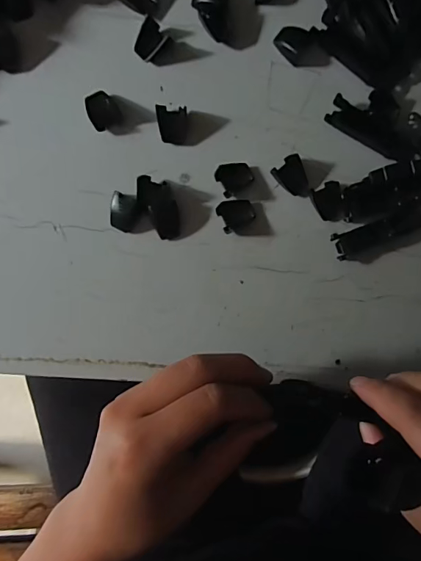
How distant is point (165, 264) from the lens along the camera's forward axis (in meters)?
0.284

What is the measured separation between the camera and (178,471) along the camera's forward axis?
19.1 centimetres

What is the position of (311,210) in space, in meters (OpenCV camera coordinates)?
(0.068, -0.046, 0.286)

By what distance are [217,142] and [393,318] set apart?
0.551 feet

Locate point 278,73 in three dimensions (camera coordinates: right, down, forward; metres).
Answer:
(0.046, -0.137, 0.297)

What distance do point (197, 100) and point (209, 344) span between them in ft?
0.529

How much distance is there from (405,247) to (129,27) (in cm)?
23.2

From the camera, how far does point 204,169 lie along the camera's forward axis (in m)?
0.291

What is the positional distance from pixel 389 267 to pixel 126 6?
24.1 cm

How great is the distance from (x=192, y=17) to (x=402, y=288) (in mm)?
226

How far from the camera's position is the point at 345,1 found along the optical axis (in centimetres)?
28.7

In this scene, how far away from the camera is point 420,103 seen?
291 mm

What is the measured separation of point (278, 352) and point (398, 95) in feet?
0.632

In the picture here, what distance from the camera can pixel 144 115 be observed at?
29.4cm

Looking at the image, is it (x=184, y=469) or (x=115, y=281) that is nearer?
(x=184, y=469)

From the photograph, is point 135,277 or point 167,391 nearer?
point 167,391

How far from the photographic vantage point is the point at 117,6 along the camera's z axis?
11.84 inches

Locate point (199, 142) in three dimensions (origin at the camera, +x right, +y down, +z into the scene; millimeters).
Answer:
(-6, -90, 293)

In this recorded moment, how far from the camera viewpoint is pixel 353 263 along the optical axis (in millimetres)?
283

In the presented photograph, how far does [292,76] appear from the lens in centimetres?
29.7
